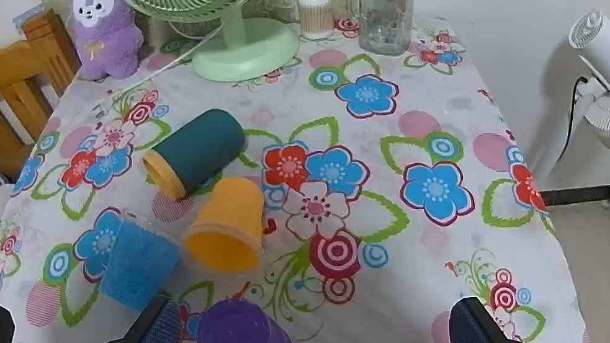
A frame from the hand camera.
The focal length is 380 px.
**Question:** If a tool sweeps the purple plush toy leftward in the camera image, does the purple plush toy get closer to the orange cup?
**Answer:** no

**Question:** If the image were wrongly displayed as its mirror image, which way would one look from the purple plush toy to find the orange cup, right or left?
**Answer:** left

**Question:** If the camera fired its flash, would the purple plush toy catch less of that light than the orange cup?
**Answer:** yes

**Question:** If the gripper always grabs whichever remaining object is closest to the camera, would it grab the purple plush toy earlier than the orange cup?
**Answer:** no

